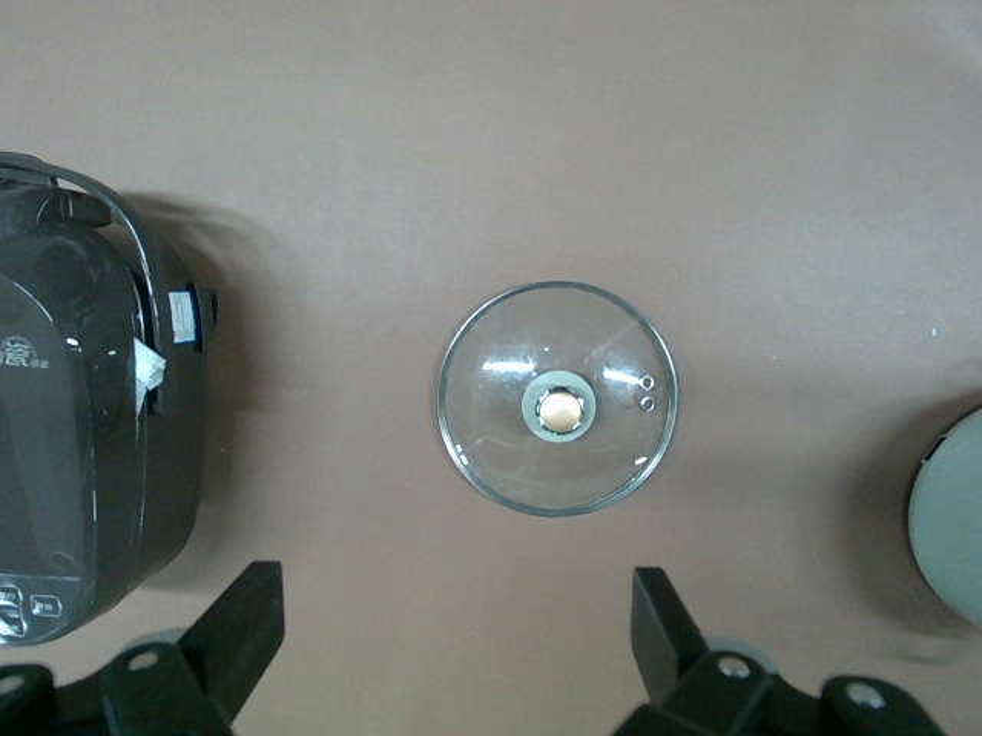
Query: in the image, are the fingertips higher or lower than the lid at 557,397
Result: lower
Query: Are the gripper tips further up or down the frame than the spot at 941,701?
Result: up
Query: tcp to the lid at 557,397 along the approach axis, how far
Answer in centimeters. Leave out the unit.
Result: 38.2
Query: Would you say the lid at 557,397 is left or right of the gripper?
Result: right
